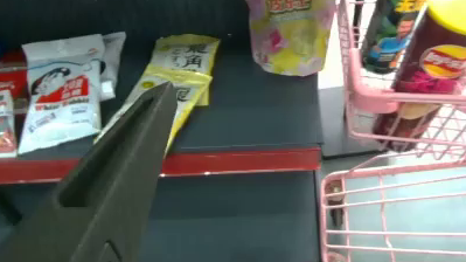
Does the white packet at <63, 118> measure less than 30 cm from side to side? (yes/no)

Yes.

